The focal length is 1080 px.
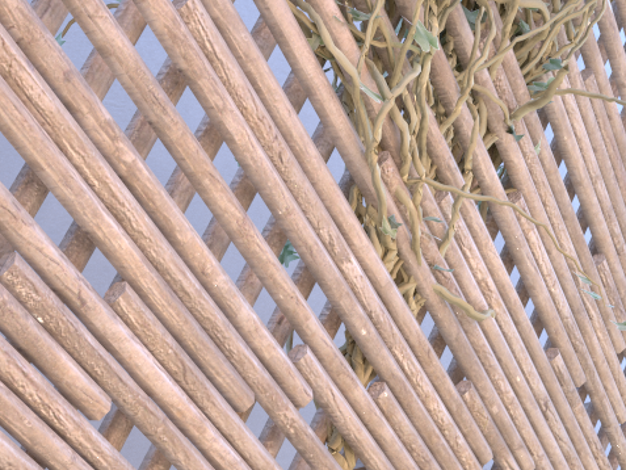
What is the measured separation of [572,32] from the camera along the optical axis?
2.05 m

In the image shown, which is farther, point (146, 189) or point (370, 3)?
point (370, 3)

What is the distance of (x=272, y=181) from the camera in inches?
60.0

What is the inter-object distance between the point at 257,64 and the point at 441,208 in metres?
0.43

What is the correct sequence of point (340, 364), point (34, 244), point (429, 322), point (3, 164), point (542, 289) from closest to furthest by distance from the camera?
point (34, 244) → point (340, 364) → point (542, 289) → point (3, 164) → point (429, 322)

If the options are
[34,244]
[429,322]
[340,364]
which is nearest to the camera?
[34,244]

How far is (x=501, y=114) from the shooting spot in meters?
1.96

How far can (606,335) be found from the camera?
7.41 feet

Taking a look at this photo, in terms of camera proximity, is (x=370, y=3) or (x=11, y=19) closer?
(x=11, y=19)

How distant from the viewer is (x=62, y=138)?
4.20ft

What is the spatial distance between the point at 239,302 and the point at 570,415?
0.93 m

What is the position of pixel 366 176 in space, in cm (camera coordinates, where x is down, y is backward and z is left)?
(-7, -168, -7)

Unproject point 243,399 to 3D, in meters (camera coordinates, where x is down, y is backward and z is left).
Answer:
(0.19, -1.45, 0.09)

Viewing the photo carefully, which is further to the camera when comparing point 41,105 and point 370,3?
point 370,3

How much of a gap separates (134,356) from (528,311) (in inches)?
127

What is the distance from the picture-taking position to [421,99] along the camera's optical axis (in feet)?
5.72

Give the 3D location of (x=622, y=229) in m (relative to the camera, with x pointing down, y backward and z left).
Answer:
(-0.01, -2.33, -0.60)

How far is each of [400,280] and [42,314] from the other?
0.73m

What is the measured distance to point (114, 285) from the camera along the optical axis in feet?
4.37

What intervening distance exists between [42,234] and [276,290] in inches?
14.6

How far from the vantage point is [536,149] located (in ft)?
6.72

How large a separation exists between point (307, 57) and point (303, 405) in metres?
0.42

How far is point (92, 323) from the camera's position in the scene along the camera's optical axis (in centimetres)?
128
